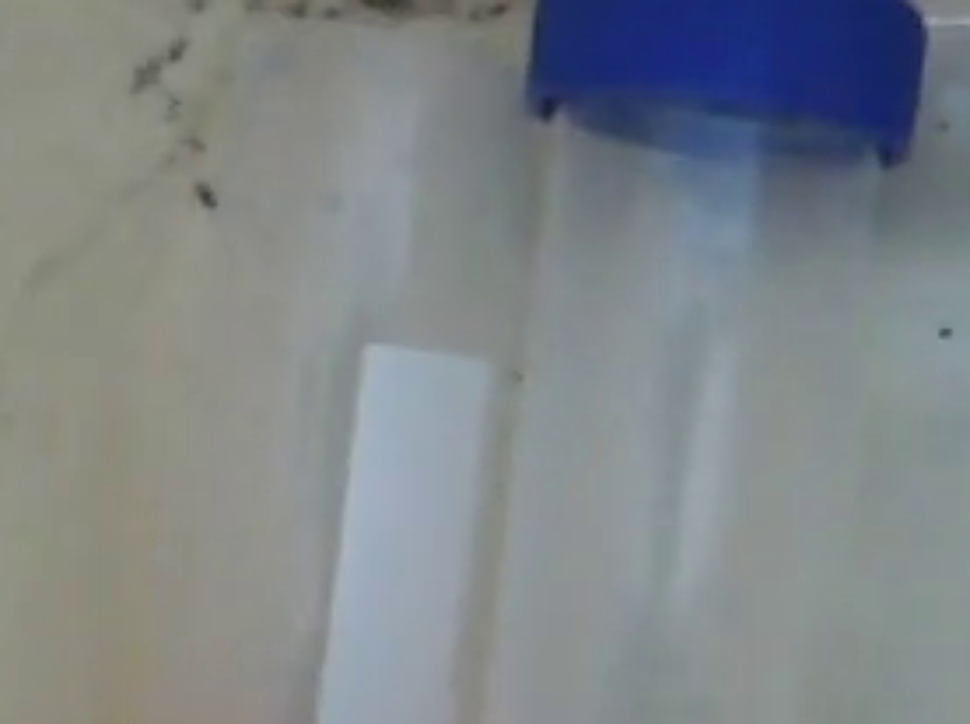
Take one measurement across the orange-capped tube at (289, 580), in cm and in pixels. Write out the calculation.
Physical size ≈ 3.3 cm
Endpoints: (141, 566), (486, 600)
Apparent size = √((486 − 141)² + (600 − 566)²) = 347 px
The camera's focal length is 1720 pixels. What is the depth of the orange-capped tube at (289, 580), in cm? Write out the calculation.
Depth = focal length × physical size ÷ apparent size = 1720 × 3.3 ÷ 347 = 16.4 cm
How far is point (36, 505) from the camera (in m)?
0.156
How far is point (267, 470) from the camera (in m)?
0.168
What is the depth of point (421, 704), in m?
0.164
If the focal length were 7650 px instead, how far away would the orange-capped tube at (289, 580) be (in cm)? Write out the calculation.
Depth = focal length × physical size ÷ apparent size = 7650 × 3.3 ÷ 347 = 72.8 cm
